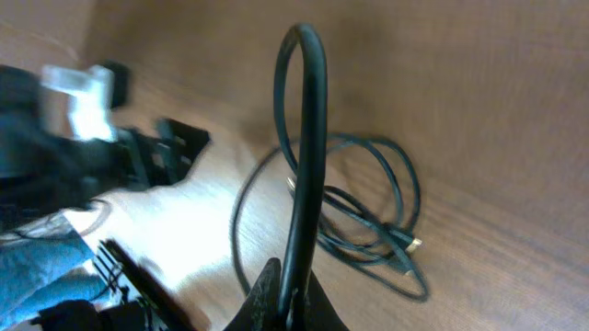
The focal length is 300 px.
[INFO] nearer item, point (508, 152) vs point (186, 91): point (508, 152)
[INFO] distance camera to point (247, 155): 17 inches
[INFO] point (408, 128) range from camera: 12 inches
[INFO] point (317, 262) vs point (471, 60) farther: point (317, 262)
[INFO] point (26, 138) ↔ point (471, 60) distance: 15 inches
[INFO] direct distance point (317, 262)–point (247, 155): 7 inches
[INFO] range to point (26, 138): 8 inches
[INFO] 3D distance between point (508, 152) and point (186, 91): 19 inches
